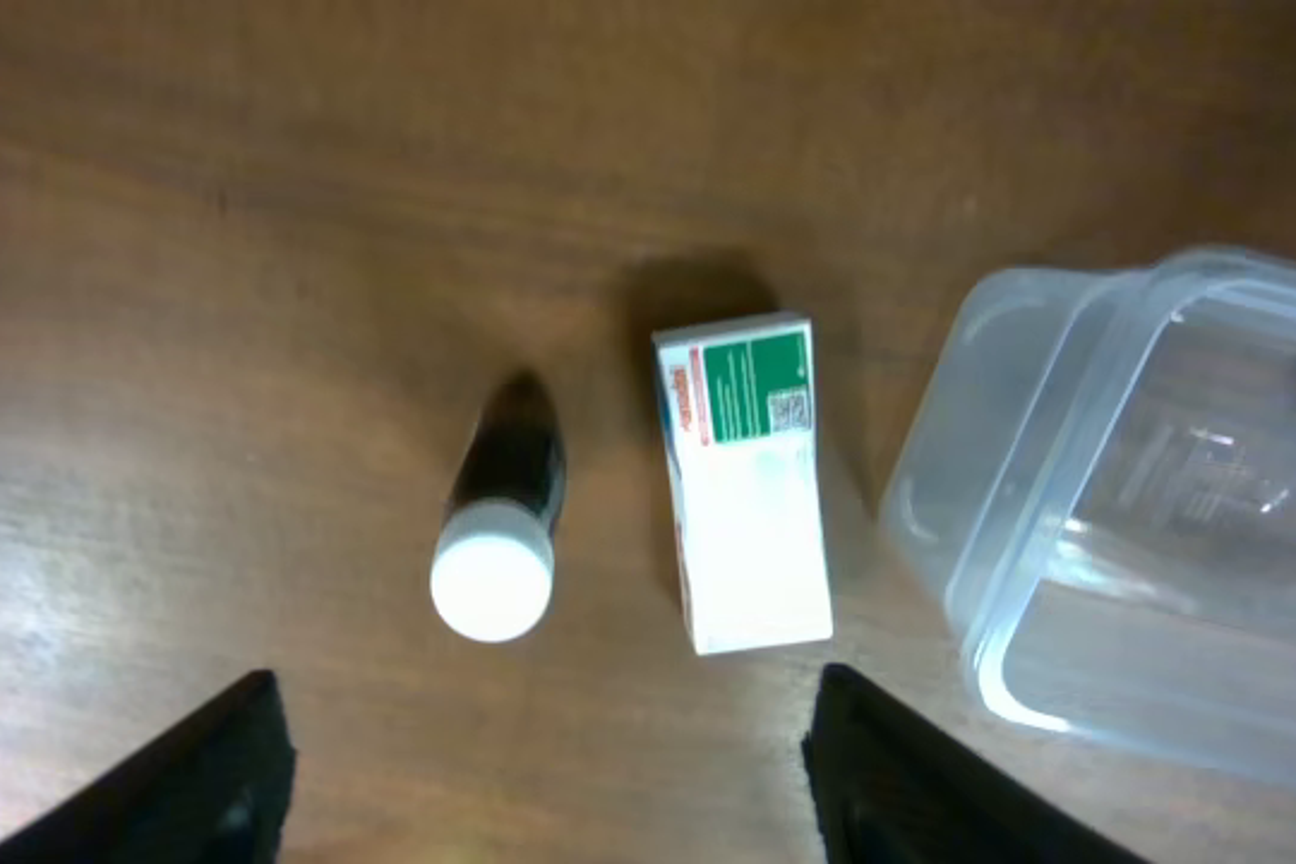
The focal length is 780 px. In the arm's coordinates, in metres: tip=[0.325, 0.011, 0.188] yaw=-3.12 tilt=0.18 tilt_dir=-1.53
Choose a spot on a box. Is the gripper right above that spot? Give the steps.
Box: at (733, 363)
Going straight down, the gripper lands at: (559, 378)
Error right in the image: about 0.057 m
Error up in the image: about 0.012 m
Image right, in the arm's axes = (cos(yaw), sin(yaw)) = (cos(-3.12), sin(-3.12)) = (-1.000, -0.022)
Image up, in the arm's axes = (-sin(yaw), cos(yaw)) = (0.022, -1.000)
Move = error right * image right + error up * image up = 0.057 * (-1.000, -0.022) + 0.012 * (0.022, -1.000) = (-0.057, -0.013) m
Target = tip + move = (0.325, 0.011) + (-0.057, -0.013) = (0.268, -0.002) m
Distance to move = sqrt((-0.057)^2 + (-0.013)^2) = 0.058 m
Lined up (within 0.02 m)? 0.058 >= 0.02, so no
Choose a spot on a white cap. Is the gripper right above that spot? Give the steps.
White cap: at (493, 562)
Going straight down, the gripper lands at: (559, 378)
Error right in the image: about -0.015 m
Error up in the image: about -0.022 m
Image right, in the arm's axes = (cos(yaw), sin(yaw)) = (cos(-3.12), sin(-3.12)) = (-1.000, -0.022)
Image up, in the arm's axes = (-sin(yaw), cos(yaw)) = (0.022, -1.000)
Move = error right * image right + error up * image up = -0.015 * (-1.000, -0.022) + (-0.022) * (0.022, -1.000) = (0.015, 0.022) m
Target = tip + move = (0.325, 0.011) + (0.015, 0.022) = (0.340, 0.033) m
Distance to move = sqrt(0.015^2 + 0.022^2) = 0.027 m
Lined up (within 0.02 m)? 0.027 >= 0.02, so no
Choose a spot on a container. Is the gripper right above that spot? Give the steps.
Container: at (1100, 512)
Going straight down, the gripper lands at: (559, 378)
Error right in the image: about 0.213 m
Error up in the image: about -0.053 m
Image right, in the arm's axes = (cos(yaw), sin(yaw)) = (cos(-3.12), sin(-3.12)) = (-1.000, -0.022)
Image up, in the arm's axes = (-sin(yaw), cos(yaw)) = (0.022, -1.000)
Move = error right * image right + error up * image up = 0.213 * (-1.000, -0.022) + (-0.053) * (0.022, -1.000) = (-0.214, 0.048) m
Target = tip + move = (0.325, 0.011) + (-0.214, 0.048) = (0.111, 0.059) m
Distance to move = sqrt((-0.214)^2 + 0.048^2) = 0.219 m
Lined up (within 0.02 m)? 0.219 >= 0.02, so no
